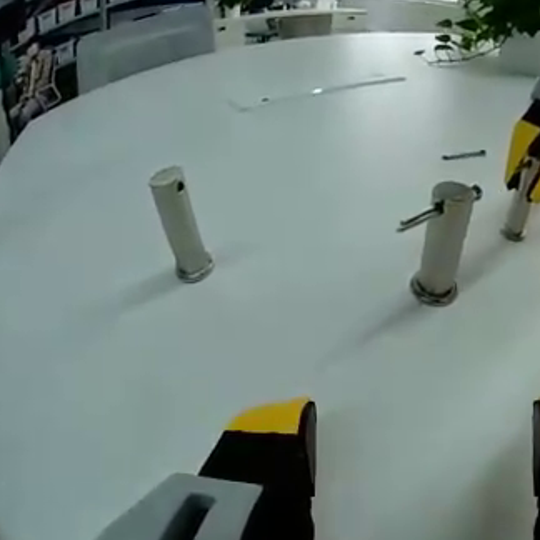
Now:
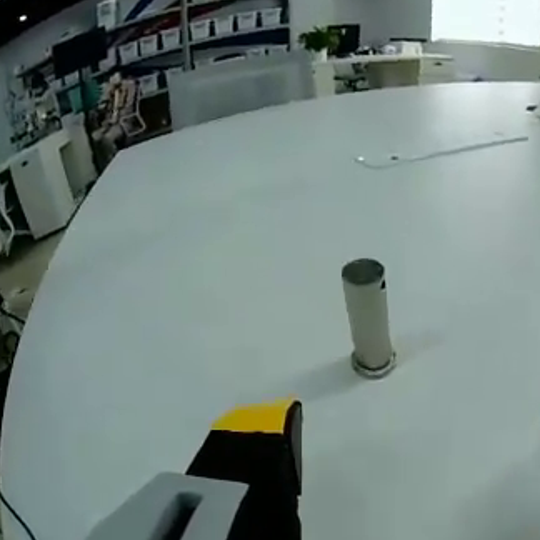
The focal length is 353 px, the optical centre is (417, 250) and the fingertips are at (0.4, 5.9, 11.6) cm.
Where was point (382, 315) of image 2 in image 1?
[188, 219]
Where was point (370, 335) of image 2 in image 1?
[181, 240]
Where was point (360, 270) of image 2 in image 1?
[163, 175]
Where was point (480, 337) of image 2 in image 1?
[294, 245]
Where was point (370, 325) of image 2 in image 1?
[179, 229]
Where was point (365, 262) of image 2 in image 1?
[169, 169]
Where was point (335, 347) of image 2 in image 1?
[167, 260]
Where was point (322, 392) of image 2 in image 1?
[146, 297]
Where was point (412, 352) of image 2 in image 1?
[230, 259]
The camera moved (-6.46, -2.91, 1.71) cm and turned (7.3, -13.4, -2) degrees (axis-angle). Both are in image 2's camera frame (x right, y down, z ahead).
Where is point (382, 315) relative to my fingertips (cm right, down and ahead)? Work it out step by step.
In image 1: (188, 219)
Lens distortion: too large to triangulate
Depth by eye ≈ 16.3 cm
Right of the camera = (x - centre x) · depth / focal length = (382 - 417) · 16.3 / 353 = -1.6 cm
Down from the camera = (y - centre y) · depth / focal length = (315 - 250) · 16.3 / 353 = 3.0 cm
From the fingertips = (right, down, depth) - fingertips = (-1.6, 3.0, 16.3) - (0.4, 5.9, 11.6) = (-2.0, -2.9, 4.7) cm
Is that point where the fingertips would close? no
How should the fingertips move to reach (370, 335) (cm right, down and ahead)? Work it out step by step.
In image 1: (181, 240)
Lens distortion: too large to triangulate
Depth by eye ≈ 16.7 cm
Right of the camera ≈ -2.3 cm
Down from the camera ≈ 4.2 cm
From the fingertips = (right, down, depth) - fingertips = (-2.3, 4.2, 16.7) - (0.4, 5.9, 11.6) = (-2.7, -1.7, 5.1) cm
Is that point where the fingertips would close? no
